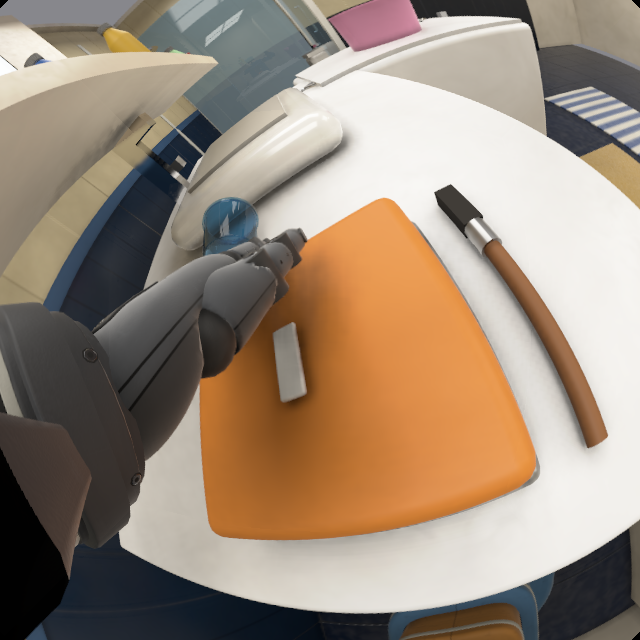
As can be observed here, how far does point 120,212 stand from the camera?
88.2 cm

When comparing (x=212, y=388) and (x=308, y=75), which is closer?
(x=212, y=388)

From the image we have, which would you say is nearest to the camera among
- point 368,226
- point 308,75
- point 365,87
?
point 368,226

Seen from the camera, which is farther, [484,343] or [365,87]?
[365,87]

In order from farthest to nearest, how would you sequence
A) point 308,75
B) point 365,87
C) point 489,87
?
1. point 308,75
2. point 489,87
3. point 365,87

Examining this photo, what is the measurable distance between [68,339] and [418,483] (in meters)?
0.136

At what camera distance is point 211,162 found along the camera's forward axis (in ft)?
1.751

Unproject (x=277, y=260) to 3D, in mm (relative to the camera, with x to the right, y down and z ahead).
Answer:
(-21, -29, 128)

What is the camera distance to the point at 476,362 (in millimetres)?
111

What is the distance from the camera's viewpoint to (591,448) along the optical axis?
0.102 meters

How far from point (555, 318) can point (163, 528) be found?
0.535 m

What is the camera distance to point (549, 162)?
197 mm

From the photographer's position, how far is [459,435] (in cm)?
10.1

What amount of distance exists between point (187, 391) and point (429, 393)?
10.3 centimetres

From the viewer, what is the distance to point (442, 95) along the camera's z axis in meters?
0.359

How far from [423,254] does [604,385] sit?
0.568 ft

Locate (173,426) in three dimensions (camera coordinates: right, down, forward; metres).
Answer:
(-0.040, 0.029, 0.063)

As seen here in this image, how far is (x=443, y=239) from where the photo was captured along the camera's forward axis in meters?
0.240

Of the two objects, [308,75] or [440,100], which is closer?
[440,100]

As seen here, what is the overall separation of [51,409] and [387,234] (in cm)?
18.7

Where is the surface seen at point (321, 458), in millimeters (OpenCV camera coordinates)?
(1, 74, 131)

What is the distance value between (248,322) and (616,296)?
0.273 metres

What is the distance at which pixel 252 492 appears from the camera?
0.142 m
